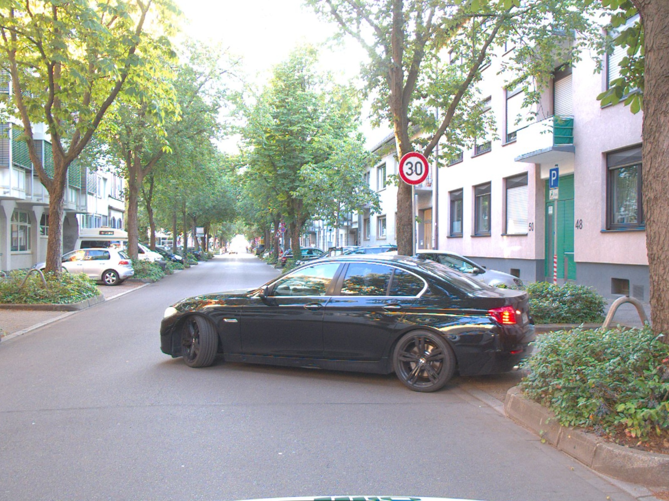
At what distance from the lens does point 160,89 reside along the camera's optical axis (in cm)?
1817

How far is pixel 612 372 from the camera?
18.2 ft

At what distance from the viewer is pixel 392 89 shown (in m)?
13.6

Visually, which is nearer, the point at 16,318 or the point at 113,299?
the point at 16,318

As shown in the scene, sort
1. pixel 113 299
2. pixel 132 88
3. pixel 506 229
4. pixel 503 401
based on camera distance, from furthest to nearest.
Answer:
pixel 506 229, pixel 113 299, pixel 132 88, pixel 503 401

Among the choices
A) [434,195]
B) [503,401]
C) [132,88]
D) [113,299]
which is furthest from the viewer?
[434,195]

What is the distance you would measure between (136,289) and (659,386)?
2380 cm

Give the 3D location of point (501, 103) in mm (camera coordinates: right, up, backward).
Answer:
(5926, 4971, -23881)

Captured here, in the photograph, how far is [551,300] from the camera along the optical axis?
12.7 meters

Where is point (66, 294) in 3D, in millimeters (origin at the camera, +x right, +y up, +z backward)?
(-6898, -1078, -17369)

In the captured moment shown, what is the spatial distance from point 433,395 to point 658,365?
8.94ft

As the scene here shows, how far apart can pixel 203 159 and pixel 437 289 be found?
3066cm

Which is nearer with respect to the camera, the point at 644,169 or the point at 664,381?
the point at 664,381

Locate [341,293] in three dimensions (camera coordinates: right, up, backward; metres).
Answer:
(0.08, -0.48, -7.95)

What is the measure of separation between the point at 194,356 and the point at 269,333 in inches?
50.1

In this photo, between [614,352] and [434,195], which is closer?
[614,352]

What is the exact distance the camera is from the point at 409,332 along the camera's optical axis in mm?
7802

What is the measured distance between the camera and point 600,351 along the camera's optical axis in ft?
18.5

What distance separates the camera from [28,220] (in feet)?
115

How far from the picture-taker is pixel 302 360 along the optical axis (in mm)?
8037

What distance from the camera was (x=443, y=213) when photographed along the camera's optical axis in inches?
1215

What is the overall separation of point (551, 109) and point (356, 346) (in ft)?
51.6

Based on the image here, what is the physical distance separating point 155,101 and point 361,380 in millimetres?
12890
